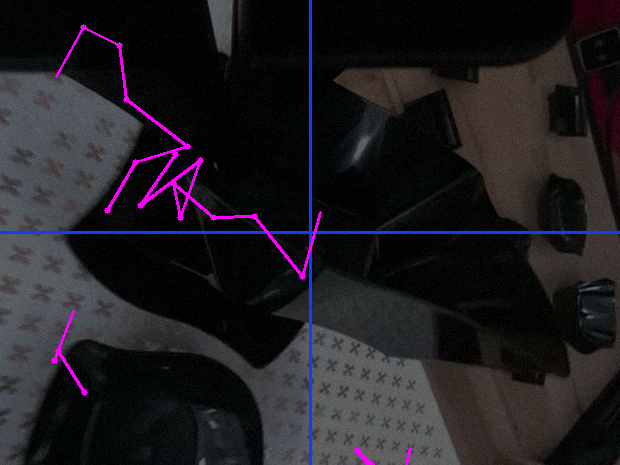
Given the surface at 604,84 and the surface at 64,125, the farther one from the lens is the surface at 604,84.
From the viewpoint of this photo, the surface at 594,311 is 21.5 inches away.
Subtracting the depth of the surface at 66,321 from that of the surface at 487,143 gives 13.5 inches.
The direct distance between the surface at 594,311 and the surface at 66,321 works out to 23.4 inches.
